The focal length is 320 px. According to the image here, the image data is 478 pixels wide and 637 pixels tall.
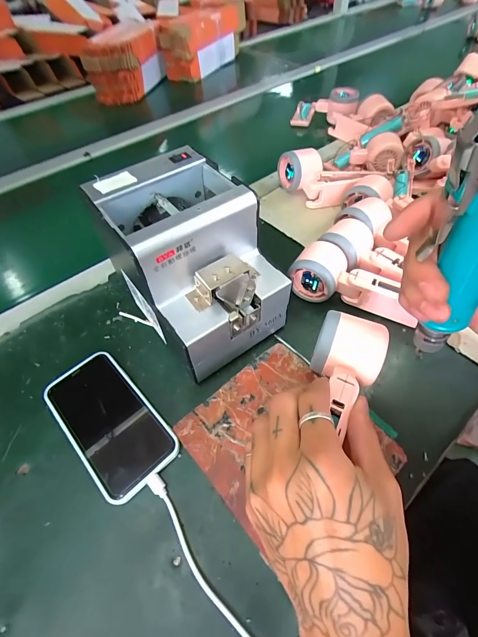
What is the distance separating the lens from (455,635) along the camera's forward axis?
174mm

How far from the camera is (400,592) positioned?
162 millimetres

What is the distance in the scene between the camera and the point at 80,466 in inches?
11.34

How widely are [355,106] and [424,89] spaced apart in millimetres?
151

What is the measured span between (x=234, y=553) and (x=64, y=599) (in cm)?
13.0

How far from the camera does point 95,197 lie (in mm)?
288

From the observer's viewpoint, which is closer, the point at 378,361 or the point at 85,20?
the point at 378,361

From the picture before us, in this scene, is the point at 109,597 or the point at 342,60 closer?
the point at 109,597

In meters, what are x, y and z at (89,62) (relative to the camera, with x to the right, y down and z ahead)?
(-0.332, -0.570, 0.708)

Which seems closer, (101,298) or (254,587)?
(254,587)

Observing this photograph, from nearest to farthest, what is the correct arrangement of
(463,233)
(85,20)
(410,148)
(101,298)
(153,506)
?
(463,233) < (153,506) < (101,298) < (410,148) < (85,20)

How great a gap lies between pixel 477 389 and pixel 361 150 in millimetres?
407

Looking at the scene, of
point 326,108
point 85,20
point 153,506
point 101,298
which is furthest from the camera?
point 85,20

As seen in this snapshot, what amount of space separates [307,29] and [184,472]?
1563 millimetres

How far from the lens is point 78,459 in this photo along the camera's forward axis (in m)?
0.291

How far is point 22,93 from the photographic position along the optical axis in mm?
829

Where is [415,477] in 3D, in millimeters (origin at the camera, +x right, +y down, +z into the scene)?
(151, 137, 274)

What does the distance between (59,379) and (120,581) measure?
0.188 meters

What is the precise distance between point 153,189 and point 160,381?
0.633 ft

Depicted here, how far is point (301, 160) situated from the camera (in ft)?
1.616

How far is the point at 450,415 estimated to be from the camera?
308 mm

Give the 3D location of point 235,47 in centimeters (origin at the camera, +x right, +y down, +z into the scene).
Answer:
(-1.0, -78.0, 91.8)

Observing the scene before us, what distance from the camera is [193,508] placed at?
10.57 inches
